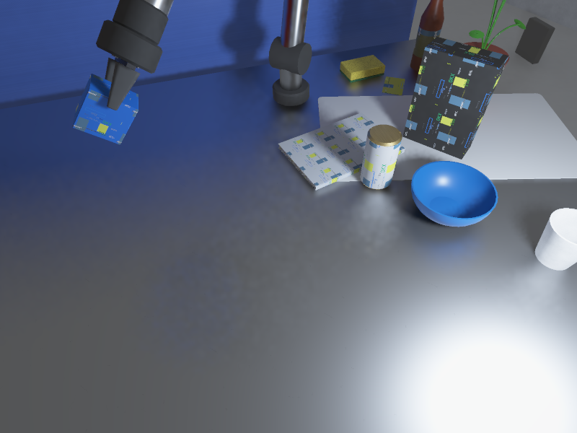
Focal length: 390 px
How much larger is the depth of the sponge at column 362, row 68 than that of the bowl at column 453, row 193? 289 mm.
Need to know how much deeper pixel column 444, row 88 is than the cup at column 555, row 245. 149 mm.
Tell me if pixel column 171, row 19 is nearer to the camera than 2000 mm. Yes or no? Yes.
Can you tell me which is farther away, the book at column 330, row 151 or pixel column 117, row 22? The book at column 330, row 151.
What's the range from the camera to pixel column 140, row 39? 506 mm.
